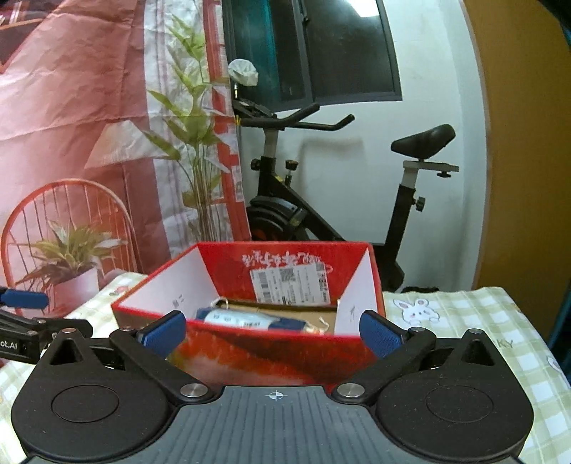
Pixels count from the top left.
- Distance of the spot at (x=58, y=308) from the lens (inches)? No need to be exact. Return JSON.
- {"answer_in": 20}
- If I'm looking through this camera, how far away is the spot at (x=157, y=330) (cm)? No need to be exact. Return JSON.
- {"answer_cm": 10}
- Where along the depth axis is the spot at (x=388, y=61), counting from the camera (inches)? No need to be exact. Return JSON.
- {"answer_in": 39}
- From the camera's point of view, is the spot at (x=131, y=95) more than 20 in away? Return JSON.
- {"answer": true}
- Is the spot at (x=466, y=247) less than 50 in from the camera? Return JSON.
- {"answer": true}
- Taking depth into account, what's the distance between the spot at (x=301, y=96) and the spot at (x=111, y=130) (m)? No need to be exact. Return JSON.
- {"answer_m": 1.11}
